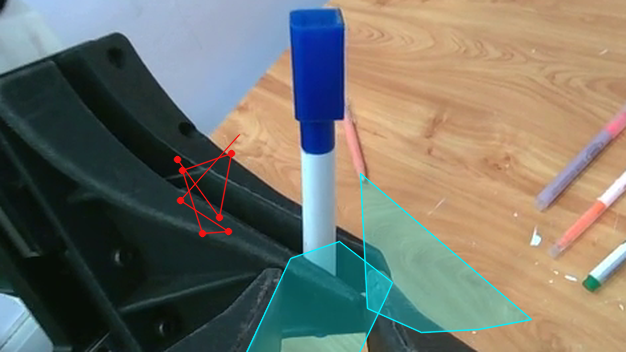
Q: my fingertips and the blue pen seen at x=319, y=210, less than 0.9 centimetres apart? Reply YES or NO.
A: NO
